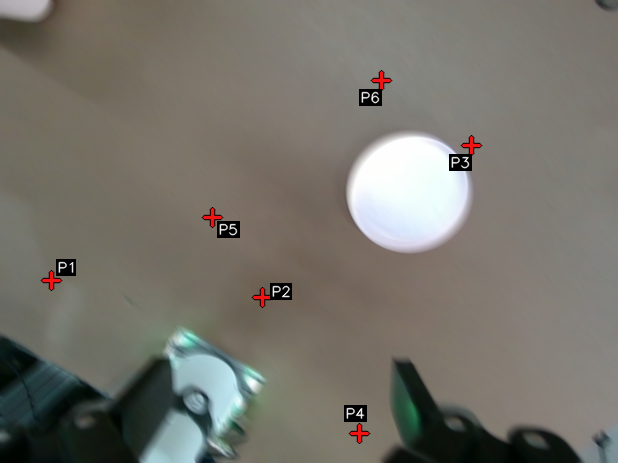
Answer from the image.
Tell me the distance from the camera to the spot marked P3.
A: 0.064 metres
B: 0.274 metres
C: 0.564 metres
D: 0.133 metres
C
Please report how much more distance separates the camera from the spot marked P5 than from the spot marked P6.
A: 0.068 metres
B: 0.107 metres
B
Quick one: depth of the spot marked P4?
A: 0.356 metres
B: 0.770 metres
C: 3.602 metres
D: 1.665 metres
B
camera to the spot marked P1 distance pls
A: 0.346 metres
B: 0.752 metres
B
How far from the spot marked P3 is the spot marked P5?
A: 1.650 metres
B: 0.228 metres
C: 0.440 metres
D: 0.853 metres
C
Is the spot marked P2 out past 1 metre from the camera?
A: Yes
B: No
B
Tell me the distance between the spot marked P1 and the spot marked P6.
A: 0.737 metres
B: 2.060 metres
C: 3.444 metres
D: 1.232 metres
A
